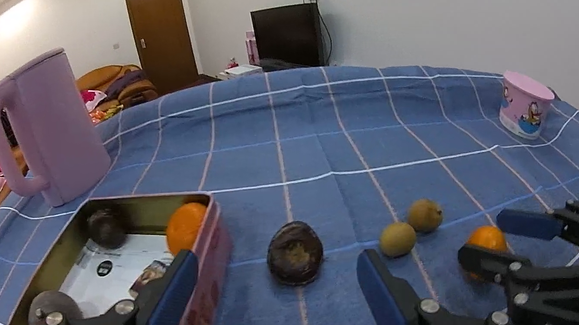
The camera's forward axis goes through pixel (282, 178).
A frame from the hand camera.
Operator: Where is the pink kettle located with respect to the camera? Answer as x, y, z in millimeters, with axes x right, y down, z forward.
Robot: (-302, -55, 279)
